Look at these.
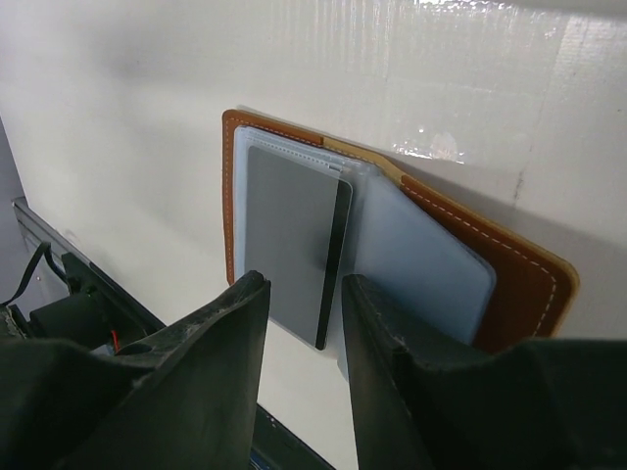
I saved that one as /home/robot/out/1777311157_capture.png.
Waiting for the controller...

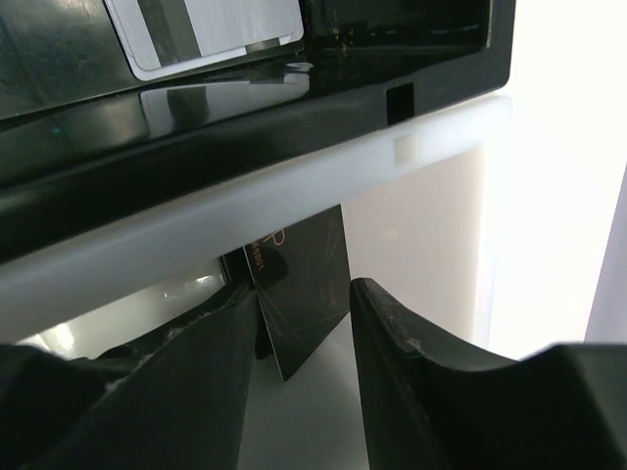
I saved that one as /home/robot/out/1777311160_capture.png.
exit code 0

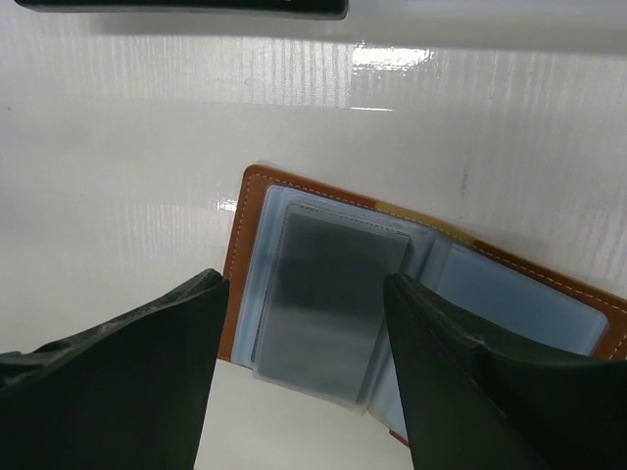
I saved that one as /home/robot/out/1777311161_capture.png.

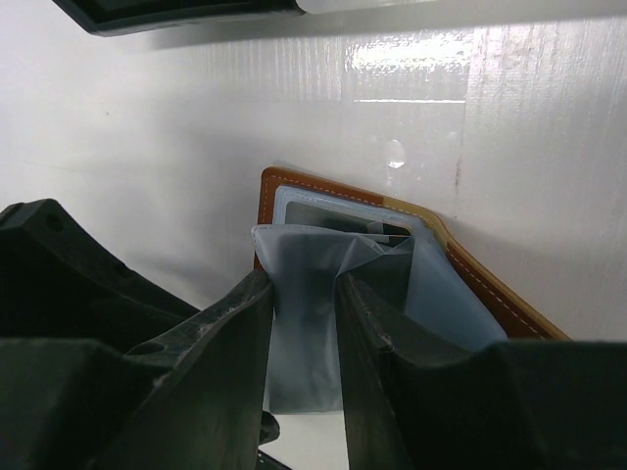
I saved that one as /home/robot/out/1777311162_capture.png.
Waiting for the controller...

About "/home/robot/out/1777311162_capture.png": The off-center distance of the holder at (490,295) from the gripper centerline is 6.6cm right.
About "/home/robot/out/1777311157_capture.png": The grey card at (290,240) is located 2.7cm from the end effector's fingertips.
